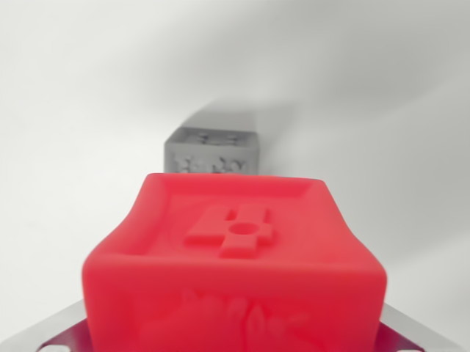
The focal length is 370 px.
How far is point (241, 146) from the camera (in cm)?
23.2
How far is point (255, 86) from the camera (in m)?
0.251
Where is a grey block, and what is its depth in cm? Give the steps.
Position in the image: (206, 150)
Edges: (164, 149), (258, 151)
Size in the image = √((258 − 164)² + (151 − 149)²) = 94 px
Actual size ≈ 5.4 cm
Distance from the camera = focal length × actual size ÷ size in the image = 370 × 5.4 ÷ 94 = 21.3 cm
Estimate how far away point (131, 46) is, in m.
0.244
